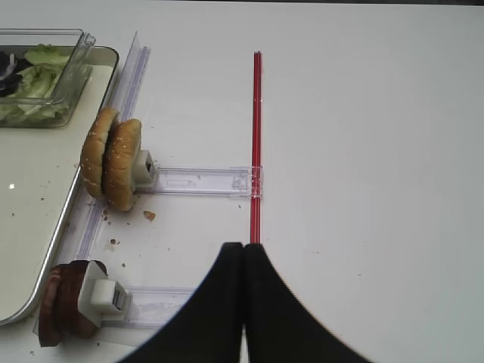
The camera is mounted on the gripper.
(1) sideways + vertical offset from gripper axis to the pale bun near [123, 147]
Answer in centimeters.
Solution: Move 10.5 centimeters to the left and 3.5 centimeters down.
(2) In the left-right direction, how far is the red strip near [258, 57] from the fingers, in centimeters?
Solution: My estimate is 2.3 centimeters to the right.
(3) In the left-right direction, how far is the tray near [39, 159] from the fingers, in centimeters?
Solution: My estimate is 22.3 centimeters to the left.
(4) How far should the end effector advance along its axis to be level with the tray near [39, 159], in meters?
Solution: About 0.282 meters, forward only.
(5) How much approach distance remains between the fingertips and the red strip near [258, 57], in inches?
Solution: It's 17.2 inches.
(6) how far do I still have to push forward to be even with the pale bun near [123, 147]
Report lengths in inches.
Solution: Looks like 8.3 inches.
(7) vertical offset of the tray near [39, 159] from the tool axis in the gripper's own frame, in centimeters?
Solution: The TCP, moving up or down in the gripper frame to center on the tray near [39, 159], needs to go 7.1 centimeters down.
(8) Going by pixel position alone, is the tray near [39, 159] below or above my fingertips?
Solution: The tray near [39, 159] appears above the fingertips in the picture.
